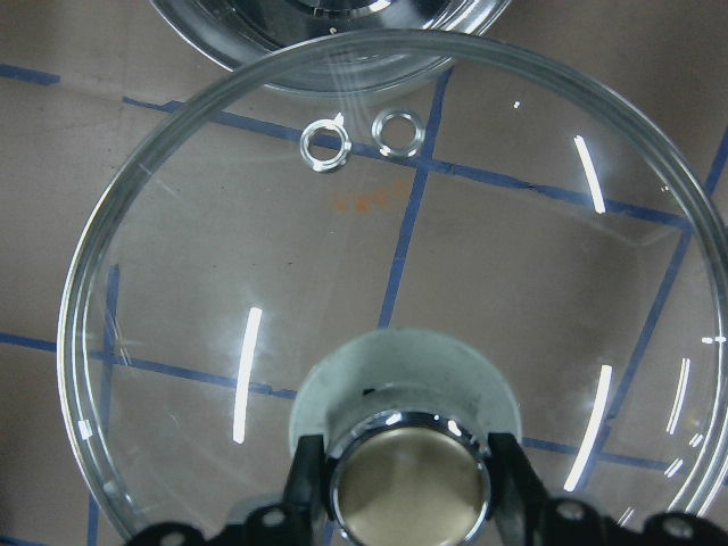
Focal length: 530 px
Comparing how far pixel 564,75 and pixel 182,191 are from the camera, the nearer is pixel 564,75.
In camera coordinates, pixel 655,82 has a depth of 41.5 cm.
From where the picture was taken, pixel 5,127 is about 43.1 cm away.
